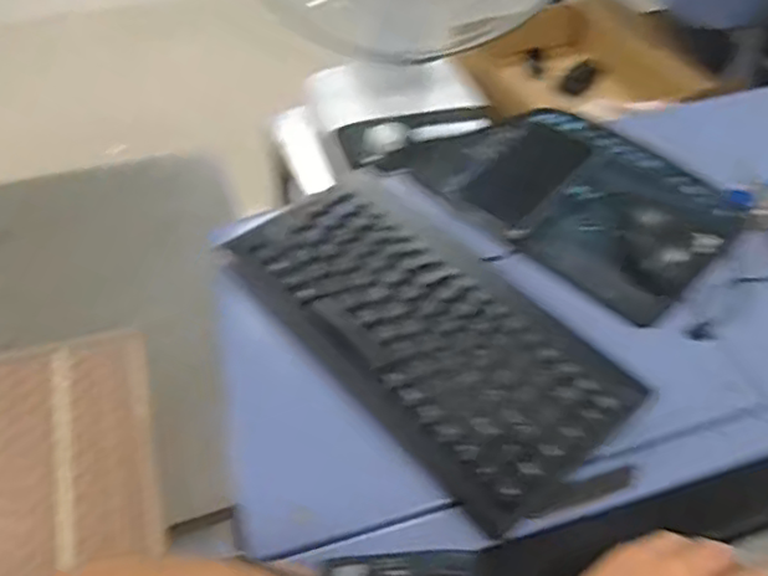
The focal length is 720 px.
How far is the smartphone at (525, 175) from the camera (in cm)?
64.2
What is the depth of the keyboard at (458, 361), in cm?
50.3
